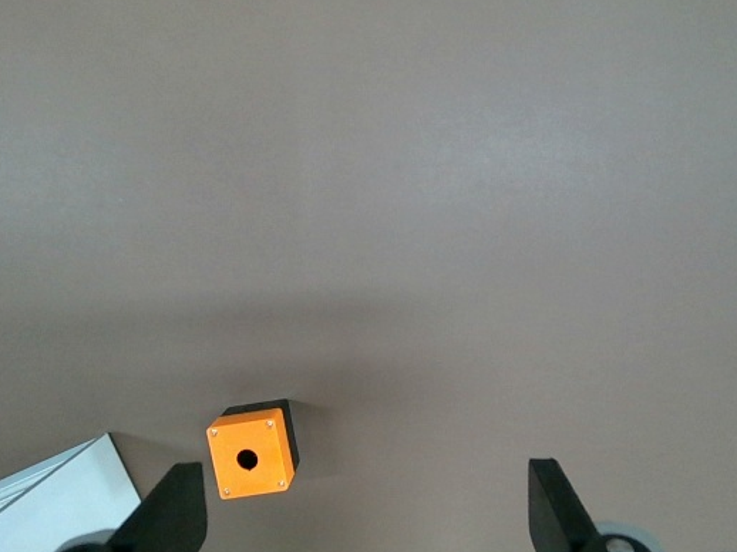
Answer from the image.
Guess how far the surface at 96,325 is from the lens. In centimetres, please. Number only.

63.1

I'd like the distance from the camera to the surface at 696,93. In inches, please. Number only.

21.6

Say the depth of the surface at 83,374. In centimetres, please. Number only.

63.9

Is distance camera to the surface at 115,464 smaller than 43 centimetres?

nope

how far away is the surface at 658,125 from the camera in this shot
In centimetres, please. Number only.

55.6

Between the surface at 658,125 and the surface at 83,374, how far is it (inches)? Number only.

27.0

